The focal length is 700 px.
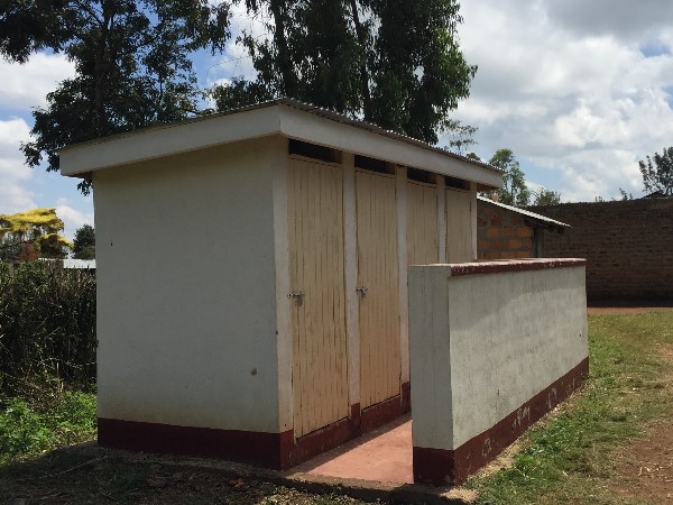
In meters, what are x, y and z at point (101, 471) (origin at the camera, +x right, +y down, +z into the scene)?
(-1.86, 1.73, 5.53)

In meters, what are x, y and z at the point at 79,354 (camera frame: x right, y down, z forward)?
(-3.35, 1.32, 9.11)

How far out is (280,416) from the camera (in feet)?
16.9

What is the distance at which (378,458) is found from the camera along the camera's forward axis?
554 cm

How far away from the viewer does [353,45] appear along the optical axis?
1730 cm

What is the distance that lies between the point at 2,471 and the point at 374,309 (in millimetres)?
3420

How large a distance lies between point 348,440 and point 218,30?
13.8 metres

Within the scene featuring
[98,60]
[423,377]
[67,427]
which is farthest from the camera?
[98,60]

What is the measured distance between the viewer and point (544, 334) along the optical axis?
22.6 ft

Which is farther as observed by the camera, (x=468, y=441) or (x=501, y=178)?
(x=501, y=178)

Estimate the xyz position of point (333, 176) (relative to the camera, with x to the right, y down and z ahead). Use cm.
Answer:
(-2, -65, 597)

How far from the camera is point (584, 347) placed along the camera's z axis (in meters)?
8.78

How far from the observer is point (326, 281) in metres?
5.82

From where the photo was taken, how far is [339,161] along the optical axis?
19.9 feet

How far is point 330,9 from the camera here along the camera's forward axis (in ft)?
57.8

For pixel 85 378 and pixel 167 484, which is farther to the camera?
pixel 85 378

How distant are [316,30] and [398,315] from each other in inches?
495

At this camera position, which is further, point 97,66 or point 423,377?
point 97,66

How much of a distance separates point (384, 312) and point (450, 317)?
212 cm

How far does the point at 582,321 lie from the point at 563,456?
3.45 metres

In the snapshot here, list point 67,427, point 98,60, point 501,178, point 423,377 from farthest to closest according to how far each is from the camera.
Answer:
point 98,60, point 501,178, point 67,427, point 423,377

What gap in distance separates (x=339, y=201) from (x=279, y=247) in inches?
39.5

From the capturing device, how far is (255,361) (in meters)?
5.26
